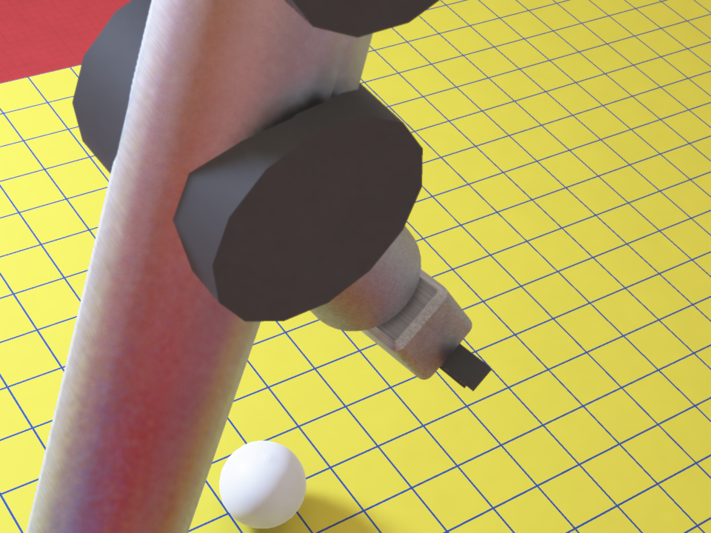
Query: The ball at pixel (262, 484) — depth?
Result: 1046 mm
Query: Could you check if the point at (158, 316) is closer to the camera than 930 mm? True or false?
Result: True
Query: depth from camera for the point at (244, 518)
Result: 1058 mm
Query: Checking: how far is the point at (568, 463) from my camera right now?
Result: 1200 mm
Query: Can you tell how much farther the camera is from the point at (424, 230) than from the point at (412, 243)?
Result: 736 mm
Query: depth check: the point at (405, 325) beyond the point at (235, 478)? True or false?
Result: False
